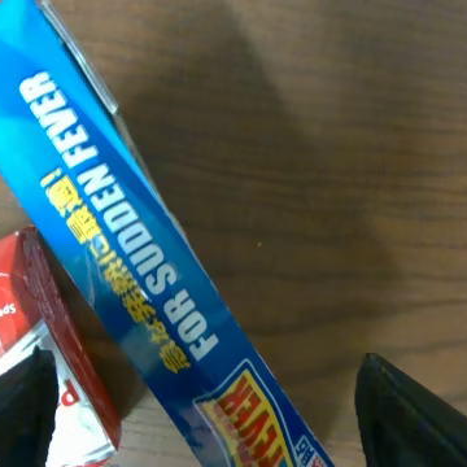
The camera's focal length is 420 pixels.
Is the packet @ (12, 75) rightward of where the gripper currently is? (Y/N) N
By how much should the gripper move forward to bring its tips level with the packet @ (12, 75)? 0.8 cm forward.
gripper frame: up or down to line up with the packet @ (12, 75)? Up.
